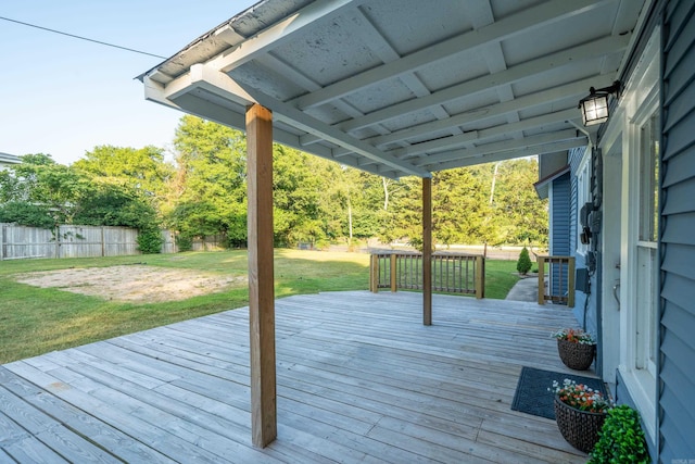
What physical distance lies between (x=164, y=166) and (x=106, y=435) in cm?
2227

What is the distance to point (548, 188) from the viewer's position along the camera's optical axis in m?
7.84

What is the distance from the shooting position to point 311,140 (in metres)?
3.31

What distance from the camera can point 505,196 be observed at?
1964 centimetres

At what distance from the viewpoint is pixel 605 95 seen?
2.05m

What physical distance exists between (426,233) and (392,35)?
3.10 meters

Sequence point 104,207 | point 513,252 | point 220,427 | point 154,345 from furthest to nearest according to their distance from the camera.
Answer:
point 513,252 → point 104,207 → point 154,345 → point 220,427

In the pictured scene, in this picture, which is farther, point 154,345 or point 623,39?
point 154,345

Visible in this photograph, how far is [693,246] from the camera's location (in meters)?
0.95

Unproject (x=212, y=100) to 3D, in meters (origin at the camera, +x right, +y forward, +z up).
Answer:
(-0.96, 2.30, 0.94)

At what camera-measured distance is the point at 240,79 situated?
2082mm

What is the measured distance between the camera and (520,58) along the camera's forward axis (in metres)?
1.96

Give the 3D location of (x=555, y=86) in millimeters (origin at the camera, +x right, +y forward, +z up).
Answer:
(1514, 2354, 1059)

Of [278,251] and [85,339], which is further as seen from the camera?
[278,251]

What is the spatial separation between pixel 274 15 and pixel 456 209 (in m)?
13.5

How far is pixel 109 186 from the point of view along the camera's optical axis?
51.9ft

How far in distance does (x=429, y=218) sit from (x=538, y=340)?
6.42 ft

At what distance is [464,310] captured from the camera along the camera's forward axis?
534 cm

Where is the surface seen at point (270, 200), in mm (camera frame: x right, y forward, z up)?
(-470, 1983, 193)

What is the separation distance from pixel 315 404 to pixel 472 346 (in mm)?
2057

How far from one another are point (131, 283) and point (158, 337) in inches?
206

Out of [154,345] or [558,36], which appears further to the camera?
[154,345]

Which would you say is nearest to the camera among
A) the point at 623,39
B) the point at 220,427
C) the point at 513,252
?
the point at 623,39
